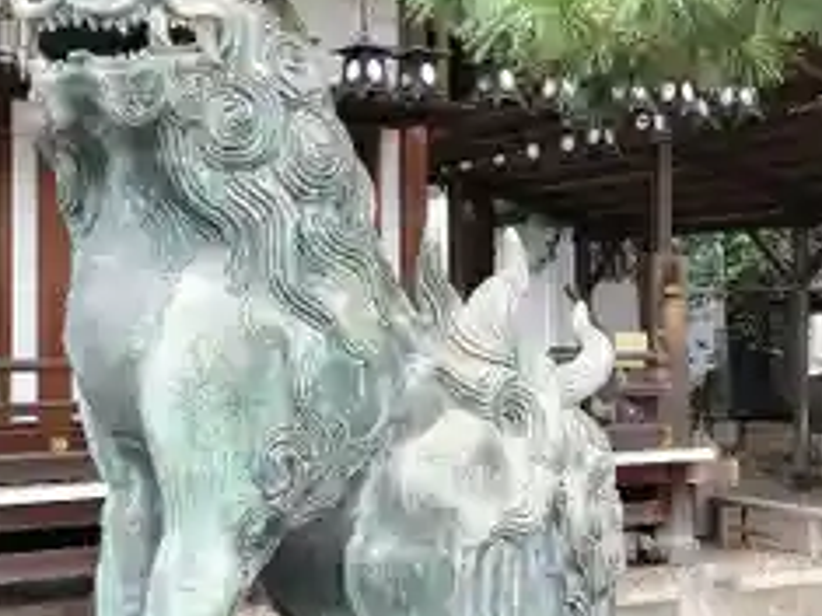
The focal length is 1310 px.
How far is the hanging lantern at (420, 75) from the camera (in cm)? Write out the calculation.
Endpoints: (418, 46), (418, 103)
Physical size ≈ 36.3 cm
Apparent size = 103 − 46 = 57 px
Depth = focal length × physical size ÷ apparent size = 1310 × 36.3 ÷ 57 = 834.3 cm
